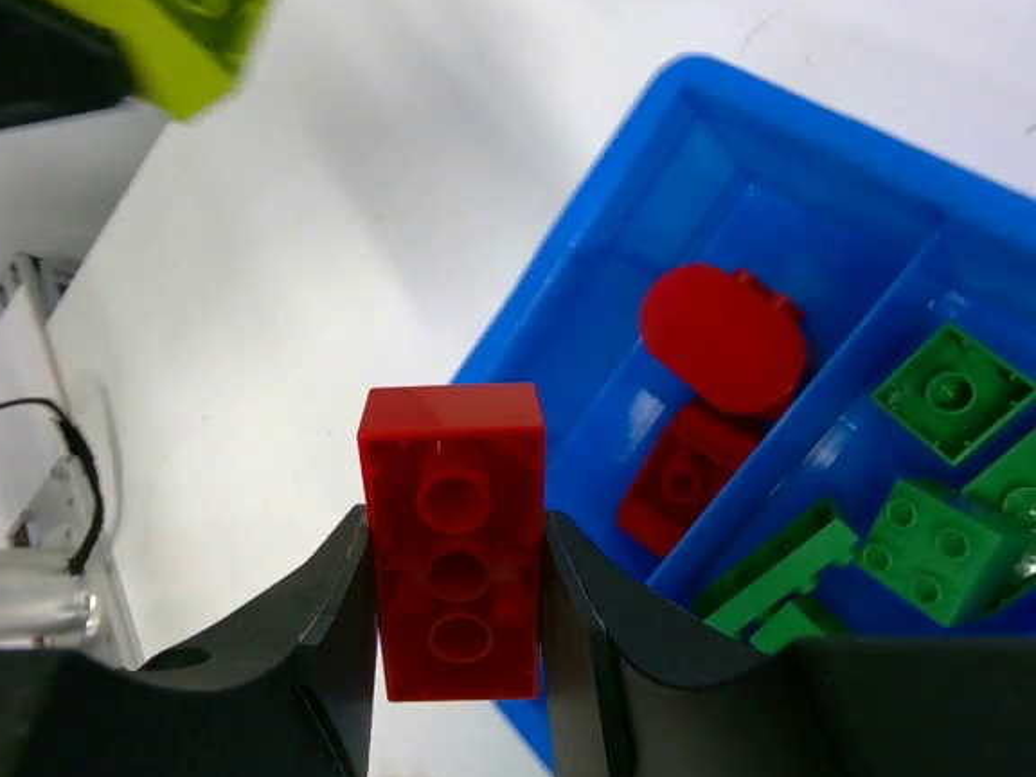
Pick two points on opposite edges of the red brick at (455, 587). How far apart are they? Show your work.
Real span ≈ 6.3 cm
Edges: (450, 385), (458, 700)
Span in pixels = √((458 - 450)² + (700 - 385)²) = 315 px
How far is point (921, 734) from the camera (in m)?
0.03
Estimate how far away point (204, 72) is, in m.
0.13
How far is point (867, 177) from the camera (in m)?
0.18
